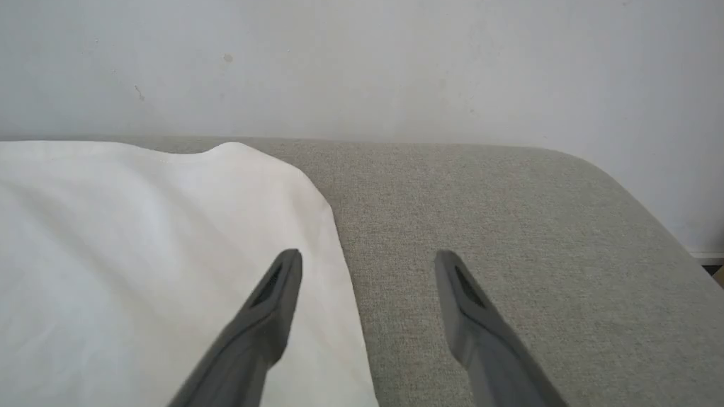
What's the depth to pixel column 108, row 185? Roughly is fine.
25 centimetres.
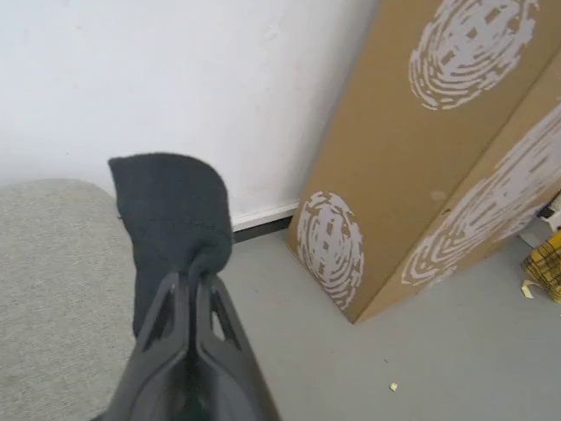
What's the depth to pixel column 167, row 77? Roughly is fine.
58 centimetres.
